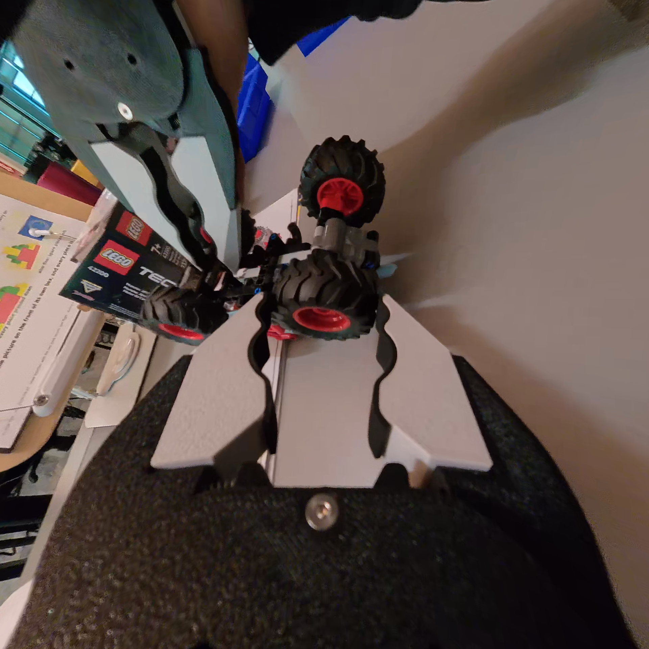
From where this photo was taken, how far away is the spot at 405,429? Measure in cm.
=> 6.9 cm
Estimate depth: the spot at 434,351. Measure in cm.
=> 9.5 cm
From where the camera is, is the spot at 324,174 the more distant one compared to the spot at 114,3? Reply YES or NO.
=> YES
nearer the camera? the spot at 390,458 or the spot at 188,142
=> The spot at 390,458
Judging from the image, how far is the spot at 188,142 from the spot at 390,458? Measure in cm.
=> 17.4 cm
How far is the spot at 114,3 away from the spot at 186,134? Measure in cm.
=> 4.5 cm
